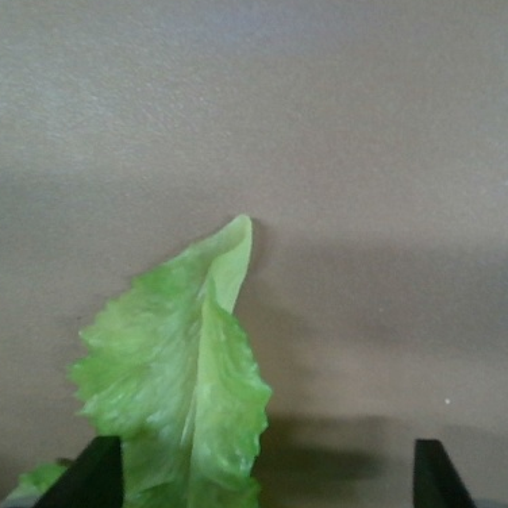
the lettuce @ (x=166, y=378) camera distance	14.9 centimetres.
the lettuce @ (x=166, y=378) sideways correction	Left 2.9 centimetres.
